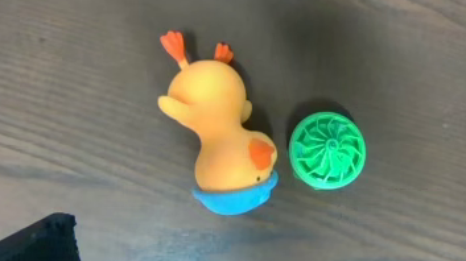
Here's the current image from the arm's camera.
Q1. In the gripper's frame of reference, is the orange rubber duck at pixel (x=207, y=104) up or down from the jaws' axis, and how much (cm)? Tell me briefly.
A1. Go 5.6 centimeters down.

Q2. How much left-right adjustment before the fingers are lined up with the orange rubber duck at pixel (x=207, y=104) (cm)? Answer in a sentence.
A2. To be in line with the orange rubber duck at pixel (x=207, y=104), the fingertips should slide 4.2 centimeters left.

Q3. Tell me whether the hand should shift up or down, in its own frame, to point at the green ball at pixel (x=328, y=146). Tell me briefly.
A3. Go down.

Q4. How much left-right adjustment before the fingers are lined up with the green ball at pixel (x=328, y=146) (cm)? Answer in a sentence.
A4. To be in line with the green ball at pixel (x=328, y=146), the fingertips should slide 3.4 centimeters right.

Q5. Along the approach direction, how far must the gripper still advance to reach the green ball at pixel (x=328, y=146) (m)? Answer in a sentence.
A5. Measured along the approach axis, the fingertips are short of the green ball at pixel (x=328, y=146) by 0.165 meters.

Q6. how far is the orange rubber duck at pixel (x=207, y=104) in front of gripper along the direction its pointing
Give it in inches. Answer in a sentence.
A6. Depth-wise, along the approach, the orange rubber duck at pixel (x=207, y=104) lies in front of the fingers by 6.5 inches.

